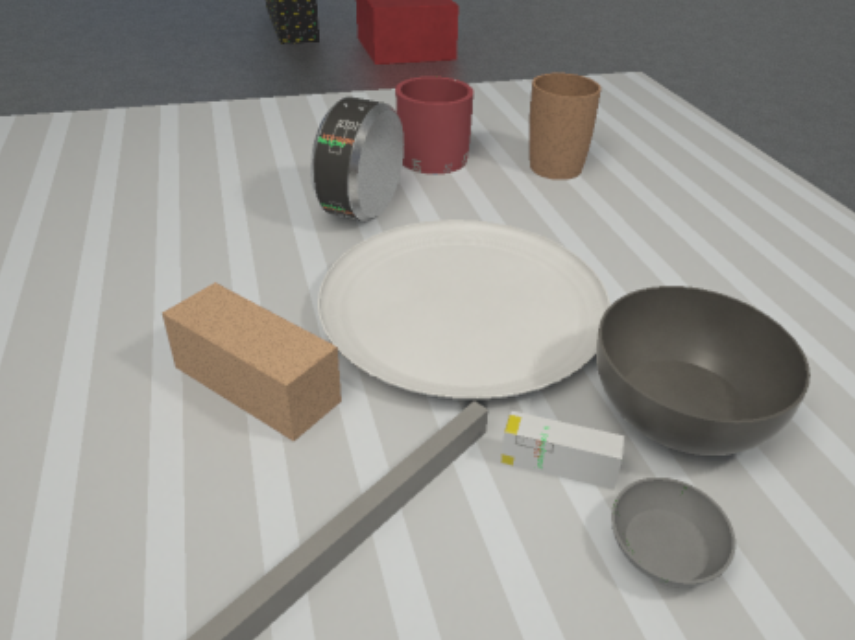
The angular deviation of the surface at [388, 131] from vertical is 0°.
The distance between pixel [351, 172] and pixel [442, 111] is 12.1 cm.
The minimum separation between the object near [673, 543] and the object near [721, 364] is 1.6 cm.
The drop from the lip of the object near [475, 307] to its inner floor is 1.0 cm.
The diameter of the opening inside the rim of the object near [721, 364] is 9.9 cm.
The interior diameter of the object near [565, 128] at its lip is 5.1 cm.
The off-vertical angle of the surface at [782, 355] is 7°.
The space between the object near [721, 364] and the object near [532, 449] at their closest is 1.0 cm.
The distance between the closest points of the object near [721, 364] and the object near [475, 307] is 0.8 cm.
